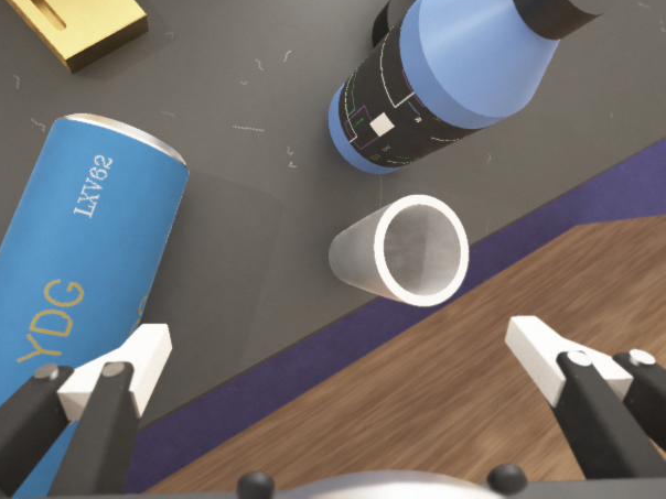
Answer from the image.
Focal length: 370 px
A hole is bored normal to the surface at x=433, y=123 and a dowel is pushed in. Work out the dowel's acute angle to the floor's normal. about 90°
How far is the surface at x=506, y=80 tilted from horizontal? about 55°
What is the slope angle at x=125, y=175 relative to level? about 16°
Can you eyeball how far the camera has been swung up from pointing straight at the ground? about 23°
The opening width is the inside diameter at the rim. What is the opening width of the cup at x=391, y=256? about 39mm
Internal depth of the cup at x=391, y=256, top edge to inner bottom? about 59mm
